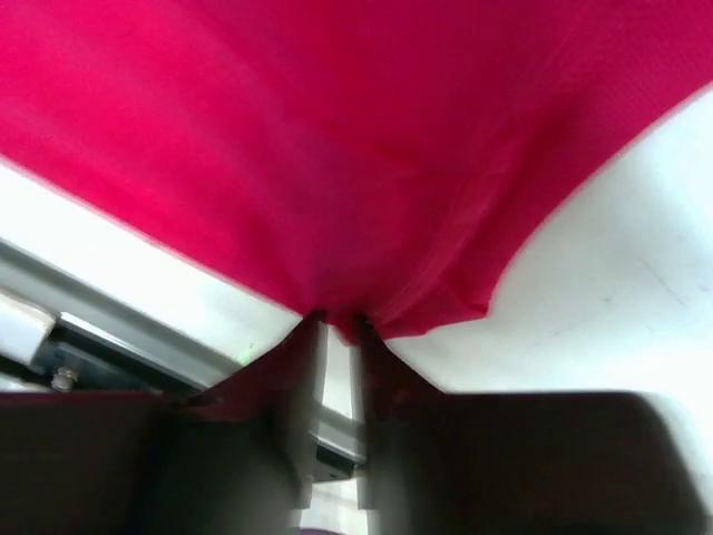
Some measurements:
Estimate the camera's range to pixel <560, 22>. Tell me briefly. Its depth is about 7.5cm.
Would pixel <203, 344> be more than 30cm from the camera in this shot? nope
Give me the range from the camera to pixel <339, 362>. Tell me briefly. About 18.8cm from the camera.
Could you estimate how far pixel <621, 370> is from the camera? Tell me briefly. Roughly 13.8cm.
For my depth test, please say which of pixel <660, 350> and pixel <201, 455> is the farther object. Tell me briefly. Pixel <660, 350> is the more distant one.
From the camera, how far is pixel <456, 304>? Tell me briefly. It's 13.4cm away.
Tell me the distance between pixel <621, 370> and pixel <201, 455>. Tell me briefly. Approximately 13.9cm.
